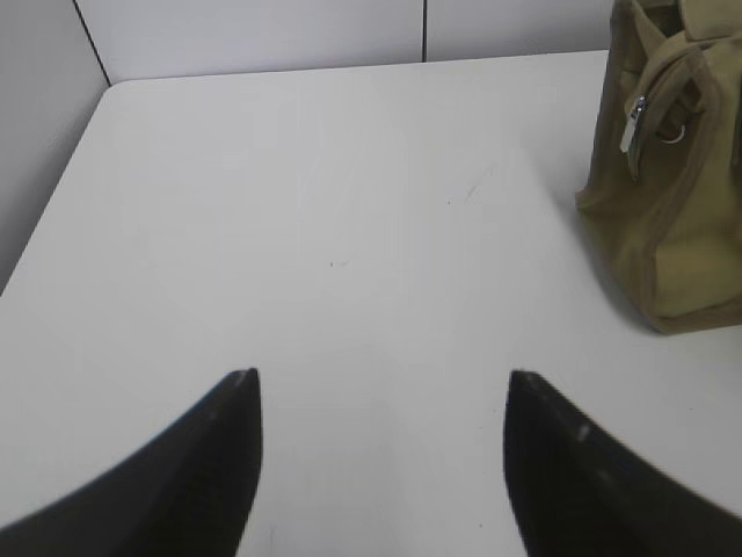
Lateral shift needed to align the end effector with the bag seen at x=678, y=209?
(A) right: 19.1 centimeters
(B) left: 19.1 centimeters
A
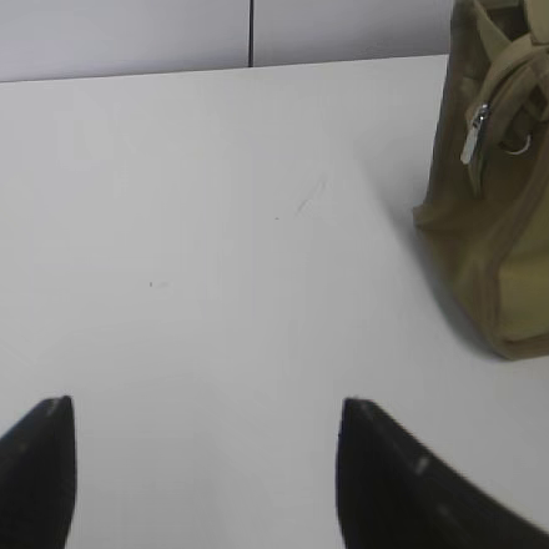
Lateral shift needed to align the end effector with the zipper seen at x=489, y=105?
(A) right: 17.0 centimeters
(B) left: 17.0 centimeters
A
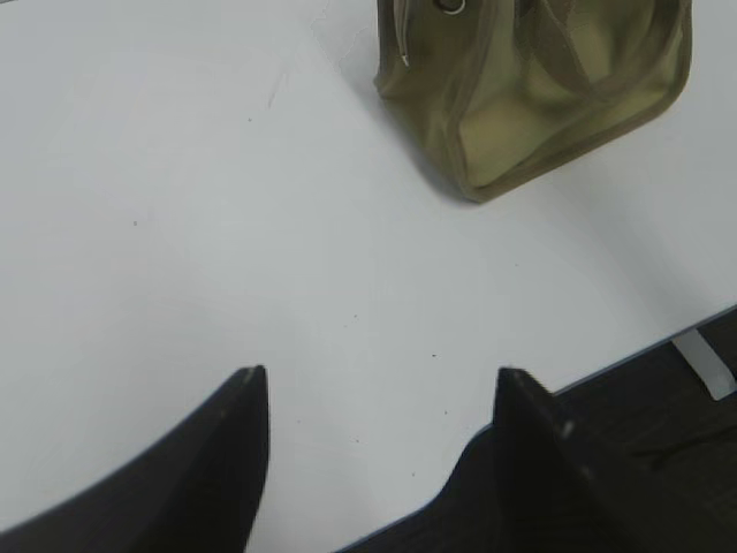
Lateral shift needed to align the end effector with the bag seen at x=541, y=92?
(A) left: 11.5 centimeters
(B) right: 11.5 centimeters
B
